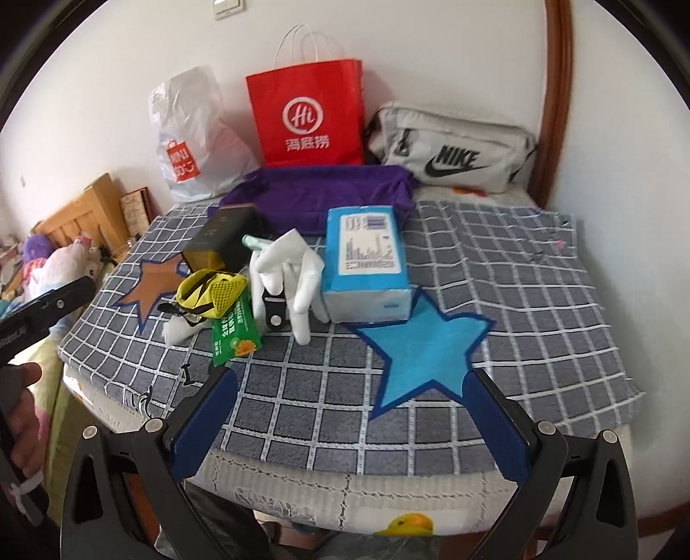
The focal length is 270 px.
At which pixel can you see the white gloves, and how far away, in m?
(289, 267), 0.257 m

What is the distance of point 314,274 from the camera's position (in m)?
0.254

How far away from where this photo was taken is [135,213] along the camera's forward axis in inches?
28.64

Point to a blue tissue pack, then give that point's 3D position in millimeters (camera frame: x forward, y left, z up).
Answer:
[367, 263], at (280, -18, 32)

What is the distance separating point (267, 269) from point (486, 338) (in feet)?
0.794

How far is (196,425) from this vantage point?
69 mm

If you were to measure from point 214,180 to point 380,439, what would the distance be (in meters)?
0.591

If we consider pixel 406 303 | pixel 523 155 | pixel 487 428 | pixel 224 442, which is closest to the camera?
pixel 487 428

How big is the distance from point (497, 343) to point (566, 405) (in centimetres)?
11.4

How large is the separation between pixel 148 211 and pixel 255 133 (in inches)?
21.44

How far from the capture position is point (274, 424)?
0.224 m

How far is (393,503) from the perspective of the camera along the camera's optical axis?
172 millimetres

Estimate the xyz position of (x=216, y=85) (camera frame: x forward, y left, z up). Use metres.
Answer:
(0.381, 0.286, 0.442)

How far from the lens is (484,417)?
0.276ft

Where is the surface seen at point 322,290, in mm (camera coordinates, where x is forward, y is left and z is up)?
(263, 28, 3)

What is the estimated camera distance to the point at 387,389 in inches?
9.53

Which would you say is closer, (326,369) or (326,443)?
(326,443)

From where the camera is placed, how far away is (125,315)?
32.4 centimetres

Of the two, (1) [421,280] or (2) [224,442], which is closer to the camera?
(2) [224,442]
